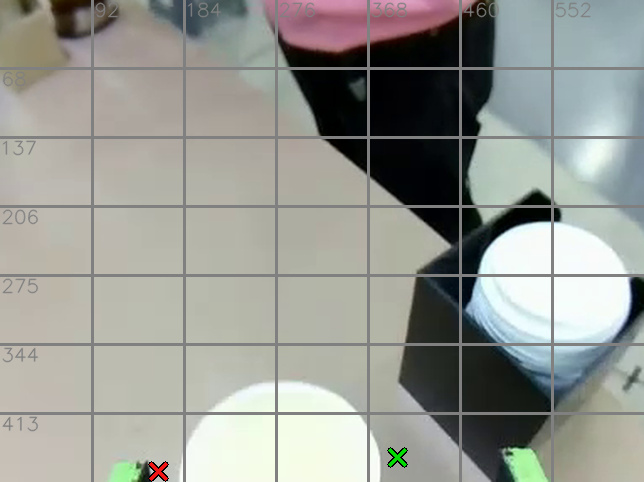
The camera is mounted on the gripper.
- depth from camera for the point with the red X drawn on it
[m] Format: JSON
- {"estimate_m": 0.413}
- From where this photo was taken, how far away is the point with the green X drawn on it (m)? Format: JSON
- {"estimate_m": 0.416}
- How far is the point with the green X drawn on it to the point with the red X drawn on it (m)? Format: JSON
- {"estimate_m": 0.175}
